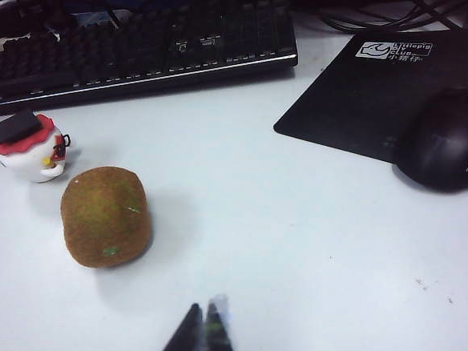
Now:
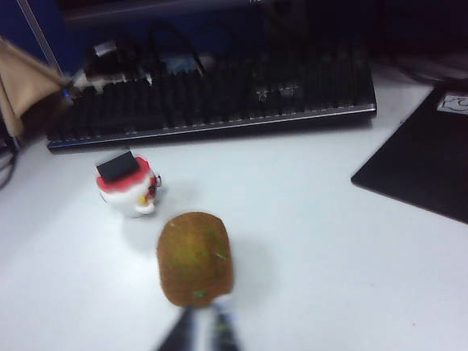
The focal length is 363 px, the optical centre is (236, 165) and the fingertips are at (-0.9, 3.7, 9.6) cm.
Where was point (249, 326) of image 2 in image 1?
[167, 279]
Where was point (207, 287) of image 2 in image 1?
[118, 243]
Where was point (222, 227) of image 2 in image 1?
[136, 181]
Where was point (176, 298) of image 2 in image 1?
[84, 258]
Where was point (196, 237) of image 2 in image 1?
[104, 191]
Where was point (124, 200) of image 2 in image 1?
[25, 163]
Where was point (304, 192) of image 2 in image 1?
[226, 143]
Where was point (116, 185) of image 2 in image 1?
[14, 146]
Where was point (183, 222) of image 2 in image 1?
[89, 177]
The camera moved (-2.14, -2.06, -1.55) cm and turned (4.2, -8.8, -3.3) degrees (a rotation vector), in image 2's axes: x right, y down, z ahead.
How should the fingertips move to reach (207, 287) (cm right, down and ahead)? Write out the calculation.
Match in image 1: (118, 243)
Lens distortion: small
Without the rotation = (118, 243) rotated by (-4.2, 8.8, 3.3) degrees = (171, 263)
Disparity in x = 171 - 207 = -36 px
Pixels from centre = 171 - 236 = -65 px
Depth = (focal length · move right - pixels from centre · move ahead) / disparity = (363 · (-2.14) - (-65) · (-1.55)) / (-36) = (-776.82 - 100.75) / (-36) = -877.57 / (-36) = 24.4 cm
Right of the camera = (x - centre x) · depth / focal length = (207 - 236) · 24.4 / 363 = -1.9 cm
Down from the camera = (y - centre y) · depth / focal length = (287 - 165) · 24.4 / 363 = 8.2 cm
Offset = (right, down, depth) - fingertips = (-1.9, 8.2, 24.4) - (-0.9, 3.7, 9.6) = (-1.0, 4.5, 14.8) cm
If I closed now, would that point be between the fingertips? no
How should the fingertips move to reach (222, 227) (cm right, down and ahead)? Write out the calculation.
Match in image 1: (136, 181)
Lens distortion: small
Without the rotation = (136, 181) rotated by (-4.2, 8.8, 3.3) degrees = (192, 203)
Disparity in x = 192 - 222 = -30 px
Pixels from centre = 192 - 236 = -44 px
Depth = (focal length · move right - pixels from centre · move ahead) / disparity = (363 · (-2.14) - (-44) · (-1.55)) / (-30) = (-776.82 - 68.2) / (-30) = -845.02 / (-30) = 28.2 cm
Right of the camera = (x - centre x) · depth / focal length = (222 - 236) · 28.2 / 363 = -1.1 cm
Down from the camera = (y - centre y) · depth / focal length = (227 - 165) · 28.2 / 363 = 4.8 cm
Offset = (right, down, depth) - fingertips = (-1.1, 4.8, 28.2) - (-0.9, 3.7, 9.6) = (-0.2, 1.1, 18.6) cm
If I closed now, would that point be between the fingertips? no
